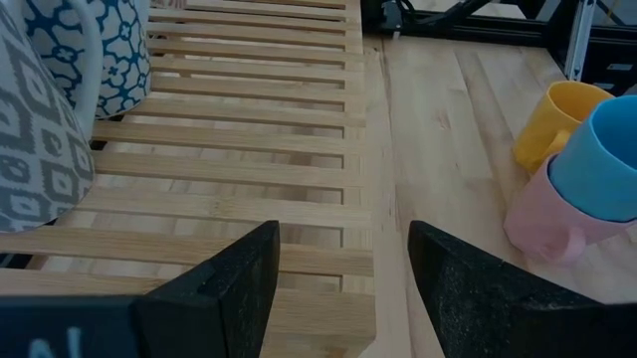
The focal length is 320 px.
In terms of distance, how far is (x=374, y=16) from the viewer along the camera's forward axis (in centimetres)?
62.7

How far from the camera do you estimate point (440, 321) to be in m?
0.086

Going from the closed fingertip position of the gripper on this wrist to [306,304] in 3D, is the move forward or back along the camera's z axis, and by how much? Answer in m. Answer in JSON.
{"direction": "forward", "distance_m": 0.041}

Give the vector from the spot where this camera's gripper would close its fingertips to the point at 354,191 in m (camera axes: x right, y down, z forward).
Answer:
(0.010, -0.014, 0.083)

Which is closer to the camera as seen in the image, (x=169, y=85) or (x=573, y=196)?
(x=169, y=85)

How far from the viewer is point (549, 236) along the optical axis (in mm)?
319

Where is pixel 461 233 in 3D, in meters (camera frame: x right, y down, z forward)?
(0.165, 0.060, 0.379)

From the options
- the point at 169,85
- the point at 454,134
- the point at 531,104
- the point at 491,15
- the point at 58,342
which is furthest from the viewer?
the point at 491,15

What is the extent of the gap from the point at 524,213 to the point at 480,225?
0.052 meters

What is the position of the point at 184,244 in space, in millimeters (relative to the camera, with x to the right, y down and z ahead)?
(-67, 30, 158)

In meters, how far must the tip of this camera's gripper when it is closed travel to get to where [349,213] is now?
0.074

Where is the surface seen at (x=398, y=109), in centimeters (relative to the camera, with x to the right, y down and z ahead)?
(12.2, -11.5, 50.8)

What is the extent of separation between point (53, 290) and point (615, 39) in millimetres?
943

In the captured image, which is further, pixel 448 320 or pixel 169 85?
pixel 169 85

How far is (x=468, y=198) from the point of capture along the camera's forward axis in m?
0.411

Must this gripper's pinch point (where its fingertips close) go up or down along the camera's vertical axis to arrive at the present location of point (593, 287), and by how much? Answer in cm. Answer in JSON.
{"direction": "down", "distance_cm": 9.6}

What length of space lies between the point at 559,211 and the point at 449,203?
0.404ft

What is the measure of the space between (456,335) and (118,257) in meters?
0.154

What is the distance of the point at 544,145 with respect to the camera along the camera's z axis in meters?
0.400

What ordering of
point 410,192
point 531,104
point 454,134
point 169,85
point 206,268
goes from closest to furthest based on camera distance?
point 206,268, point 169,85, point 410,192, point 454,134, point 531,104

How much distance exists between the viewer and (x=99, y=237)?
0.533 feet

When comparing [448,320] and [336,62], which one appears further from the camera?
[336,62]

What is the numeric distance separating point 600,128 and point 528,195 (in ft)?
0.297

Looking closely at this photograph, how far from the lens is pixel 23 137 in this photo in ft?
0.440

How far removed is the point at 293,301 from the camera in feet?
0.491

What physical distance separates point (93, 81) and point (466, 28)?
0.685 m

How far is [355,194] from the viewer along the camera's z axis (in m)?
0.191
